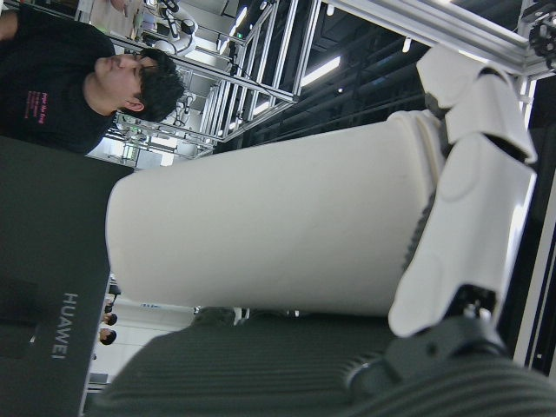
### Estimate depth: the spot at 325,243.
About 11.3 centimetres.

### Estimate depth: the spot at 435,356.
About 7.1 centimetres.

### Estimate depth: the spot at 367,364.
About 7.7 centimetres.

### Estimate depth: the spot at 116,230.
About 13.3 centimetres.

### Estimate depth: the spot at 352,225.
About 11.0 centimetres.

